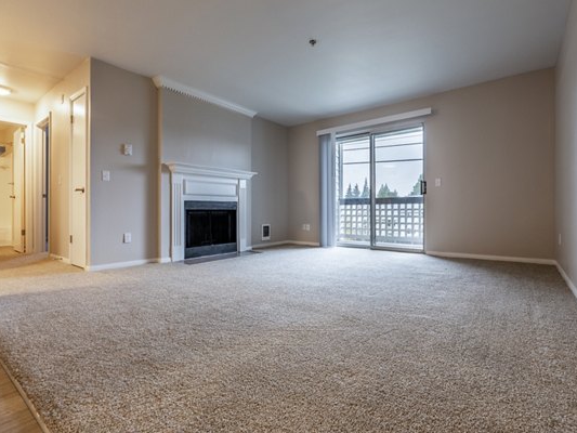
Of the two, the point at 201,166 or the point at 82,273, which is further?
the point at 201,166

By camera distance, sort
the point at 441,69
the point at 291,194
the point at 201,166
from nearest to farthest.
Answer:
the point at 441,69
the point at 201,166
the point at 291,194

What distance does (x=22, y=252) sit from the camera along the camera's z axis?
17.2 feet

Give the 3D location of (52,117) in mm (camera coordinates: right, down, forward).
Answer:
(-3325, -1399, 4571)

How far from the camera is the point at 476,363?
51.5 inches

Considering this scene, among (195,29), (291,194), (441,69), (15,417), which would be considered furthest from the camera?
(291,194)

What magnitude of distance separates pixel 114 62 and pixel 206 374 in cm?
389

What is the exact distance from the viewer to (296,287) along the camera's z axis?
8.94 feet

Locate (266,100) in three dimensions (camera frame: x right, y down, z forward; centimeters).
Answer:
(-34, -184, 499)

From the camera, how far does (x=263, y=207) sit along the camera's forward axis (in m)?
5.99

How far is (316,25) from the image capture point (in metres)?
2.96

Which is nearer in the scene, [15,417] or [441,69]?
[15,417]

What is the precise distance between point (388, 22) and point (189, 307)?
3.00m

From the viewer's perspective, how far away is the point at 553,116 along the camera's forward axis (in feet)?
12.0

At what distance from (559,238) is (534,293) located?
151cm

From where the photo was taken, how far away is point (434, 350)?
1440 mm

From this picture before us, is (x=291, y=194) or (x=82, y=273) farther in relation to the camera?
(x=291, y=194)

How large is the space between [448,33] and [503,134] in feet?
5.75

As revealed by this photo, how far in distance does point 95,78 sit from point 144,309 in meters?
2.97

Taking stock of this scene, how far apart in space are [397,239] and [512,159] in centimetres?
199

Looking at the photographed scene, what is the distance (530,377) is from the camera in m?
1.19

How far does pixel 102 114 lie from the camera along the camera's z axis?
376cm

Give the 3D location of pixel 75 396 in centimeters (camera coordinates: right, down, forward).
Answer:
(-74, 63, 113)
